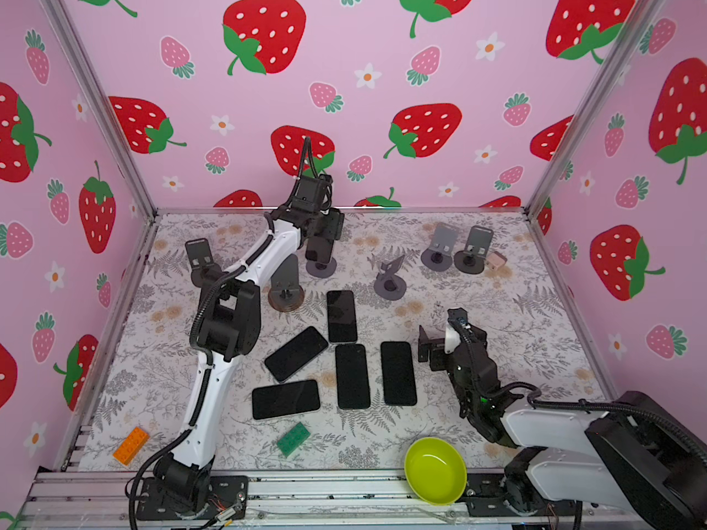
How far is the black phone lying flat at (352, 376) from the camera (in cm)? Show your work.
Endpoints: (350, 344), (354, 409)
Real size: about 14.2 cm
Size in the image = sqrt((354 - 350)^2 + (409 - 344)^2) = 65 px
Focal length: about 400 px
Distance = focal length * real size / size in the image = 400 * 14.2 / 65 = 87.4 cm
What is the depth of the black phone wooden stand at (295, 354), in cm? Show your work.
Endpoints: (270, 372), (320, 335)
Real size: about 14.2 cm
Size in the image = sqrt((320 - 270)^2 + (372 - 335)^2) = 62 px
Distance = focal length * real size / size in the image = 400 * 14.2 / 62 = 91.6 cm
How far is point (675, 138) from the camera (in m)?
0.767
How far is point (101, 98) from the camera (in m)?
0.957
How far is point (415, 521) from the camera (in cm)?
73.1
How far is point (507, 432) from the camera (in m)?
0.638
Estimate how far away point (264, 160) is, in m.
1.133
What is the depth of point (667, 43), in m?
0.791
